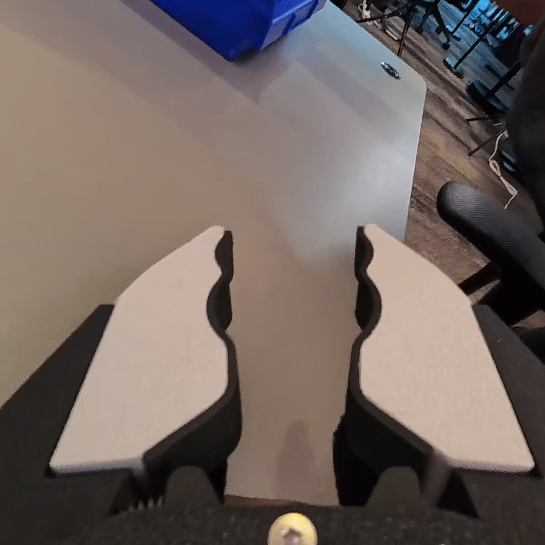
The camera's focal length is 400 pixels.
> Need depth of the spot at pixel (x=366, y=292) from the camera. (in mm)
Close to 98 mm.
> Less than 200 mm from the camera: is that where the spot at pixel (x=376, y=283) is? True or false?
True
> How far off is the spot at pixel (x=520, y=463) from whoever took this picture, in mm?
That's 60 mm.
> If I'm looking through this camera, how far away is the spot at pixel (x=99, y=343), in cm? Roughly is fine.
Maybe 9 cm.
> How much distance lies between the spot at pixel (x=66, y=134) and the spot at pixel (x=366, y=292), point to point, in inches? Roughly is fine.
Straight line: 8 in.
